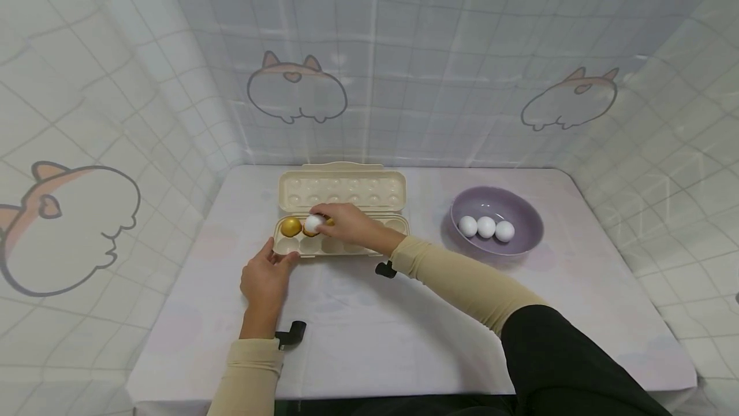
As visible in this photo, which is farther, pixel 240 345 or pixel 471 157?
pixel 471 157

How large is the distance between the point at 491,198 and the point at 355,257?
1.159 feet

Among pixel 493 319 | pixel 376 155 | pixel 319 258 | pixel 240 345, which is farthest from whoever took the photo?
pixel 376 155

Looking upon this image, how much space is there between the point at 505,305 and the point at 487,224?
0.31m

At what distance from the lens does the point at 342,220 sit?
0.47 metres

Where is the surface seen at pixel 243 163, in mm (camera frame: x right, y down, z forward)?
(-405, -147, 799)

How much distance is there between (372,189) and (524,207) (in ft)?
1.18

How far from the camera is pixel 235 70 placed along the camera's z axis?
53.7 cm

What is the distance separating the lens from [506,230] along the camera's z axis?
2.035 ft

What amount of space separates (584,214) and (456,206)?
35.5 cm

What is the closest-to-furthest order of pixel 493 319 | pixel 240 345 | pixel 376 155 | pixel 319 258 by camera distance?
1. pixel 493 319
2. pixel 240 345
3. pixel 319 258
4. pixel 376 155

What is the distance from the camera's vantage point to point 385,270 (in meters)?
0.50

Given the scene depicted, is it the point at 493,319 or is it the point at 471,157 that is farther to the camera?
the point at 471,157

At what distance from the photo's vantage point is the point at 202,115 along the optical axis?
24.41 inches

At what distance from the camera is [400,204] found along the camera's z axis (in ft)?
2.15

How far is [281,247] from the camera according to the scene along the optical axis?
581mm

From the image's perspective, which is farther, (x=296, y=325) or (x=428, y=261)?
(x=296, y=325)

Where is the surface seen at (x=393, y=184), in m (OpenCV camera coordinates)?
(0.035, -0.064, 0.658)

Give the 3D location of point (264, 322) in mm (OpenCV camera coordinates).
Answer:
(-188, 207, 438)

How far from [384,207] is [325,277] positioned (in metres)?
0.23

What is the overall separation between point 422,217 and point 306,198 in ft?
0.97

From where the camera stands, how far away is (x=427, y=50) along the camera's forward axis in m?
0.50

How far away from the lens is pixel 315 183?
2.139 feet
